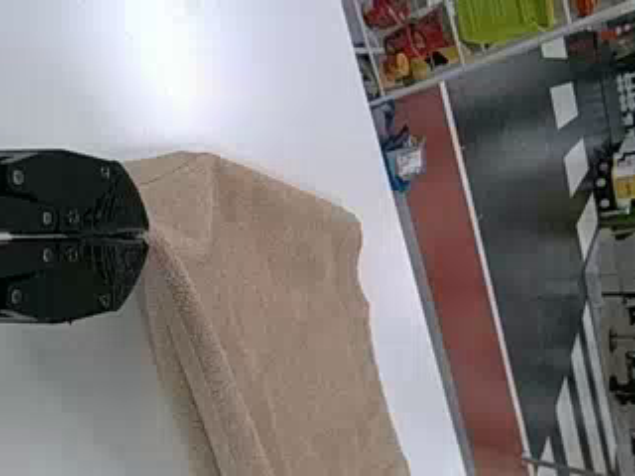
Prompt: Report the depth value at point (542, 240).
Response: Somewhere near 14.5 feet.

Prompt: Find the distance between the towel seen at (288, 298) and the camera.
Response: Its depth is about 1.3 feet.

Prompt: From this vantage point, how far off is point (465, 411)?
Response: Depth: 8.7 feet.

